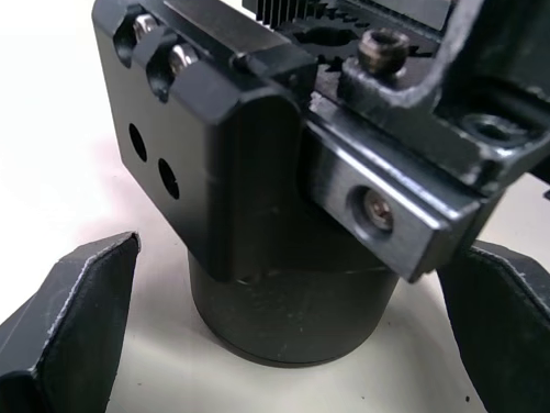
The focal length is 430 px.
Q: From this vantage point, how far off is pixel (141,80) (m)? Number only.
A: 0.061
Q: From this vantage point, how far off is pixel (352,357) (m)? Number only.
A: 0.098
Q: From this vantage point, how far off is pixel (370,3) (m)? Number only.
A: 0.075
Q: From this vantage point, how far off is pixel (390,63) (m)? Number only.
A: 0.055
